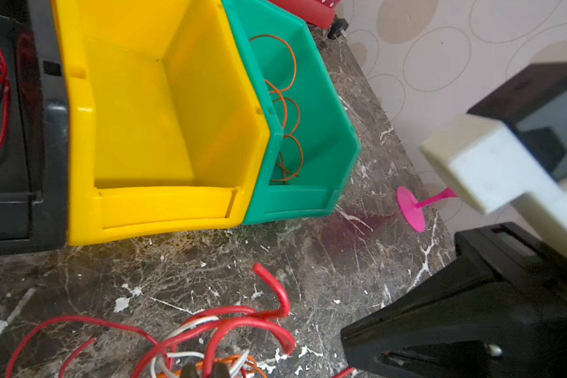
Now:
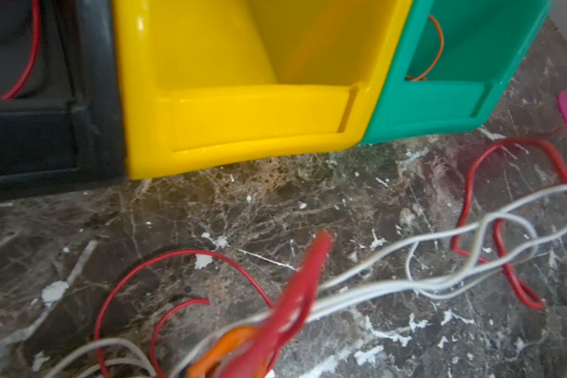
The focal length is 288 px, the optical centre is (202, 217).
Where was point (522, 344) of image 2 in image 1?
[355, 372]
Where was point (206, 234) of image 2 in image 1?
[125, 285]
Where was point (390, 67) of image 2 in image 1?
[258, 179]
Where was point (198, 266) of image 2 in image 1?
[116, 310]
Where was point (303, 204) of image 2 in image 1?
[203, 264]
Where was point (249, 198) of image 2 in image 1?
[162, 257]
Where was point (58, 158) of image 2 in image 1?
[17, 231]
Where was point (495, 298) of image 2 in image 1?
[339, 337]
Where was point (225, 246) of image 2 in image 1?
[139, 294]
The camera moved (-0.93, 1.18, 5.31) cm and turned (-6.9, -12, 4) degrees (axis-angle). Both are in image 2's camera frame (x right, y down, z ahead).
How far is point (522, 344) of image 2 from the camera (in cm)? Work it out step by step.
Same point in image 1: (355, 372)
Lens distortion: small, but non-square pixels can throw off triangulation
Depth by eye ≈ 19.1 cm
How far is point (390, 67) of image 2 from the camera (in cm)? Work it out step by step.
Same point in image 1: (258, 179)
Lens distortion: small, but non-square pixels can throw off triangulation
Depth by eye ≈ 13.2 cm
